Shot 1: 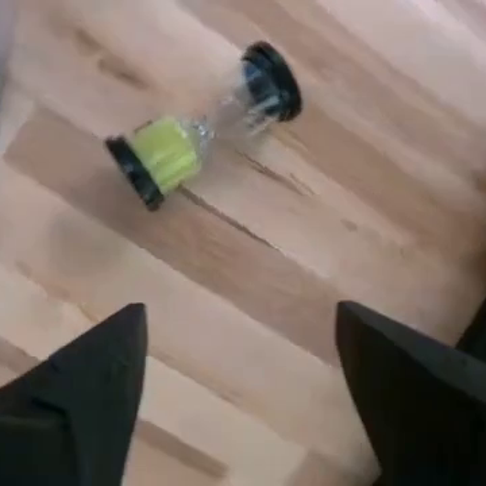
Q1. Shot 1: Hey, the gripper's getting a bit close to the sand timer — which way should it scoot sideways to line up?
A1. left

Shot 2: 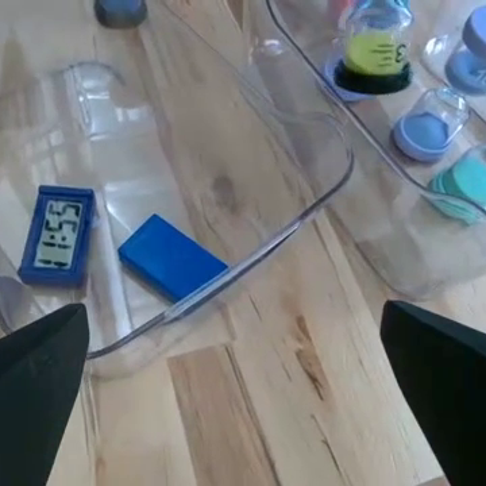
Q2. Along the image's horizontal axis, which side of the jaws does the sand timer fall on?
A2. right

